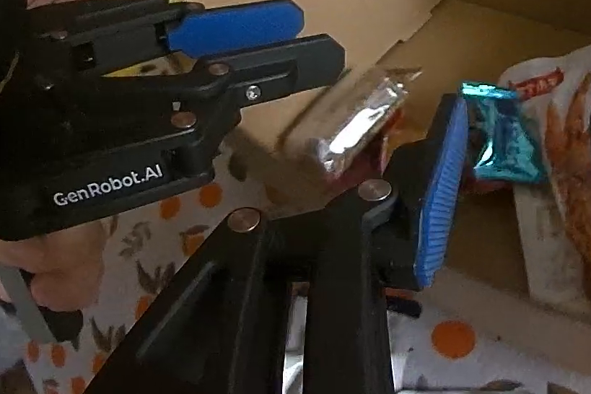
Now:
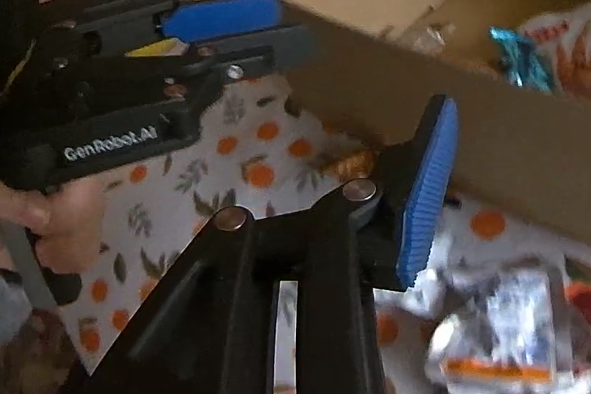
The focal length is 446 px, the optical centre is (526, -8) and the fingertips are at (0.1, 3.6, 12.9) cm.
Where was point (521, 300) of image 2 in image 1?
out of view
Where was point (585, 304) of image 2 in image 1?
out of view
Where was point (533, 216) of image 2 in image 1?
[512, 332]
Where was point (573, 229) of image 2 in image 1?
[561, 354]
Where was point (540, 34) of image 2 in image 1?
[527, 87]
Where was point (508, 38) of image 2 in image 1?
[484, 95]
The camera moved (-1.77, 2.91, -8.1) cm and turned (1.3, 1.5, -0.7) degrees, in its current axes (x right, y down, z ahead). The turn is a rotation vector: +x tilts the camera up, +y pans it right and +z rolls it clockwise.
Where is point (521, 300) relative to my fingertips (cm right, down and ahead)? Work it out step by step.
Match in image 1: out of view, so can't triangulate
Depth ≈ 18.5 cm
Right of the camera ≈ -0.3 cm
Down from the camera ≈ 15.5 cm
Offset = (right, down, depth) - fingertips = (-0.3, 15.5, 18.5) - (0.1, 3.6, 12.9) = (-0.4, 11.9, 5.6) cm
Between the fingers? no
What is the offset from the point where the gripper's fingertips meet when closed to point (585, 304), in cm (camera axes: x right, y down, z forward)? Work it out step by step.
Match in image 1: out of view, so can't triangulate
Depth ≈ 18.0 cm
Right of the camera ≈ 2.9 cm
Down from the camera ≈ 15.5 cm
Offset = (right, down, depth) - fingertips = (2.9, 15.5, 18.0) - (0.1, 3.6, 12.9) = (2.8, 11.9, 5.1) cm
Between the fingers? no
